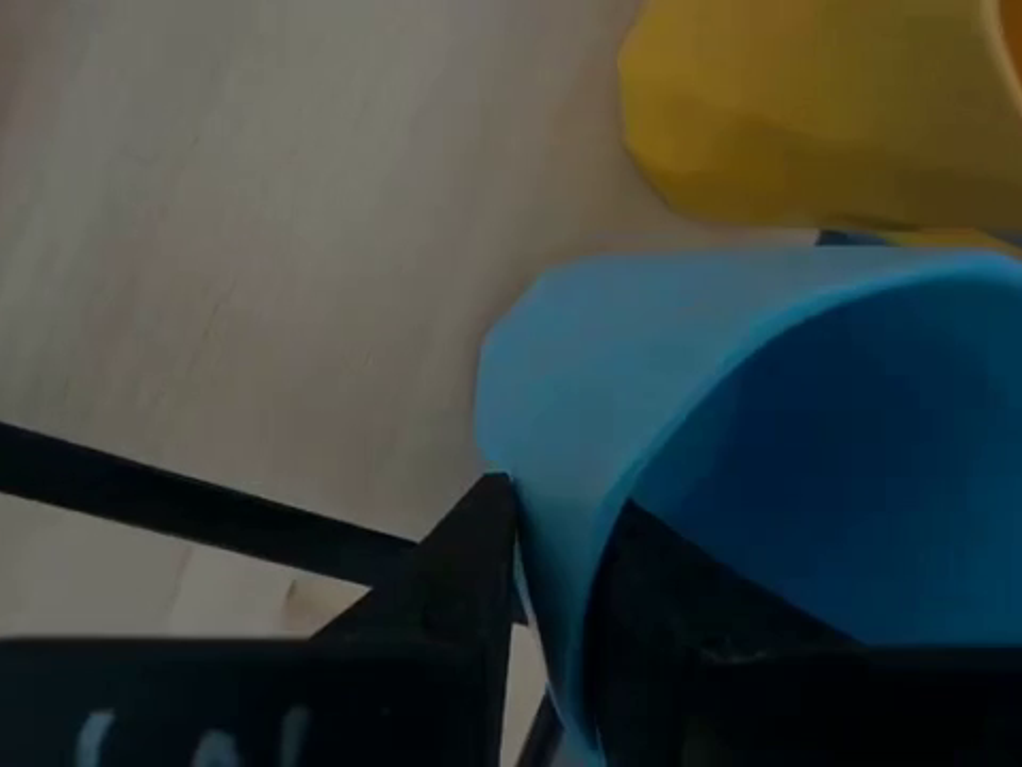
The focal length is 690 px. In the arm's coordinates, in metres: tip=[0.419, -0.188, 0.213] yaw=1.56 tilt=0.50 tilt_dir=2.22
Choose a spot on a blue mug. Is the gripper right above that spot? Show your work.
Blue mug: pixel (863, 446)
Going straight down, the gripper lands at: (408, 452)
Offset right in the picture ≈ 0.070 m
Offset up in the picture ≈ 0.007 m
Picture right, in the arm's axes = (cos(yaw), sin(yaw)) = (cos(1.56), sin(1.56)) = (0.011, 1.000)
Picture up, in the arm's axes = (-sin(yaw), cos(yaw)) = (-1.000, 0.011)
Move = offset right × picture right + offset up × picture up = 0.070 × (0.011, 1.000) + 0.007 × (-1.000, 0.011) = (-0.006, 0.070) m
Goal = tip + move = (0.419, -0.188) + (-0.006, 0.070) = (0.413, -0.118) m
Distance to move = √((-0.006)² + 0.070²) = 0.070 m
Lined up (within 0.02 m)? 0.070 ≥ 0.02, so no
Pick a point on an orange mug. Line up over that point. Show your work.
Orange mug: pixel (863, 107)
Going straight down, the gripper lands at: (408, 452)
Offset right in the picture ≈ 0.057 m
Offset up in the picture ≈ 0.069 m
Picture right, in the arm's axes = (cos(yaw), sin(yaw)) = (cos(1.56), sin(1.56)) = (0.011, 1.000)
Picture up, in the arm's axes = (-sin(yaw), cos(yaw)) = (-1.000, 0.011)
Move = offset right × picture right + offset up × picture up = 0.057 × (0.011, 1.000) + 0.069 × (-1.000, 0.011) = (-0.068, 0.058) m
Goal = tip + move = (0.419, -0.188) + (-0.068, 0.058) = (0.351, -0.130) m
Distance to move = √((-0.068)² + 0.058²) = 0.089 m
Already lined up (within 0.02 m)? 0.089 ≥ 0.02, so no
